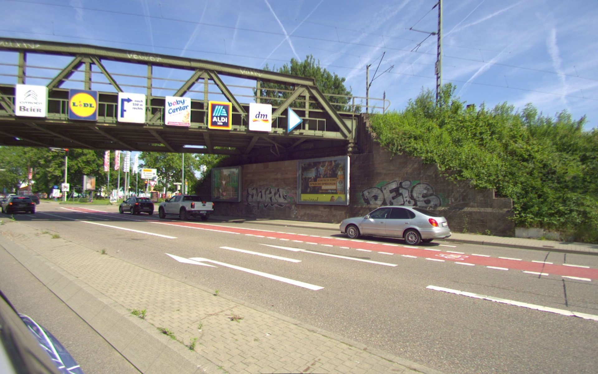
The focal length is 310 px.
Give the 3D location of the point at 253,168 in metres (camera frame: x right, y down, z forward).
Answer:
(-3.16, -1.34, 24.07)

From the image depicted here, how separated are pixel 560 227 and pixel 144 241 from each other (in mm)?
15699

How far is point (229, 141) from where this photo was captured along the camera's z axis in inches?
855

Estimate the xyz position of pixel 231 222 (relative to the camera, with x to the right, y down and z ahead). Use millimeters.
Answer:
(-4490, 2560, 22310)

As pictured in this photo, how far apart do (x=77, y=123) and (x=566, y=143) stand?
26524 millimetres

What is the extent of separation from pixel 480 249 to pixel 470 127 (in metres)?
9.56

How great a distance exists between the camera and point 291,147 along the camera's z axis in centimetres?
2148

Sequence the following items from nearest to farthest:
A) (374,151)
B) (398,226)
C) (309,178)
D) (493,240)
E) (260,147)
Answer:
(398,226), (493,240), (374,151), (309,178), (260,147)

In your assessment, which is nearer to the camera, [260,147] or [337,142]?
[337,142]

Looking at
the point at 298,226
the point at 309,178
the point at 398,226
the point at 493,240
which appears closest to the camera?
the point at 398,226

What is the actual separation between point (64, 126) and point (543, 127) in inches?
1056

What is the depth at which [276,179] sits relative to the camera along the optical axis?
22382 millimetres

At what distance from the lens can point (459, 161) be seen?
1512cm

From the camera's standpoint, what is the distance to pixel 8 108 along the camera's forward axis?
14.9 m

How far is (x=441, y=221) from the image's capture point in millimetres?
10490

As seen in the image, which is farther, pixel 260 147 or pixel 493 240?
pixel 260 147

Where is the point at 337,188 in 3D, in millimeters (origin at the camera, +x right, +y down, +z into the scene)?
(2578, 149, 18556)

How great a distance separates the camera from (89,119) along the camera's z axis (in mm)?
15484

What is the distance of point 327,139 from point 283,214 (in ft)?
20.5

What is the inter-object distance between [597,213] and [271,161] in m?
19.3

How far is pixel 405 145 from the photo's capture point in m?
16.3

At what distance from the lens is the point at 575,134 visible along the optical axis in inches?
731

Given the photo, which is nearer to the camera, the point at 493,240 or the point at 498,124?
the point at 493,240
